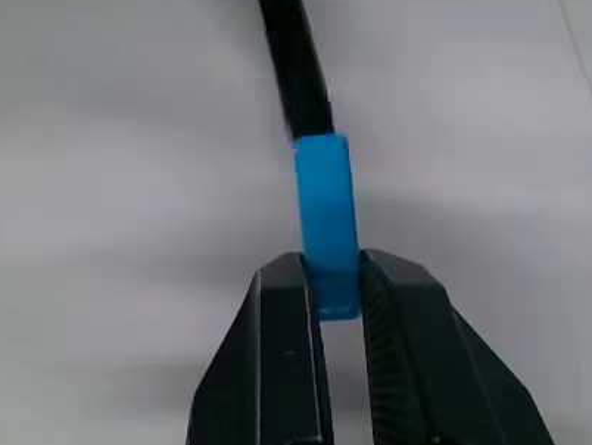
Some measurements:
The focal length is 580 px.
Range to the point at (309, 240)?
I'd say 9.8 cm.

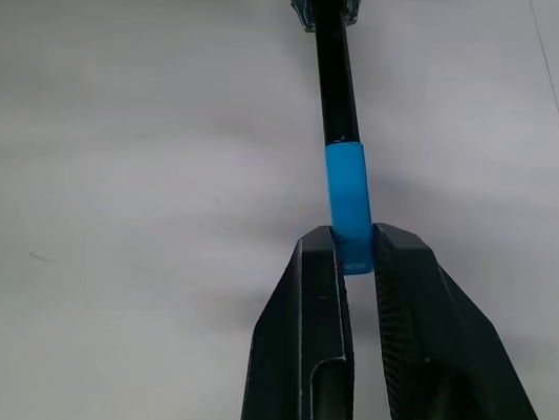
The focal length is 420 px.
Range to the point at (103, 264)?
I'd say 16.6 cm.

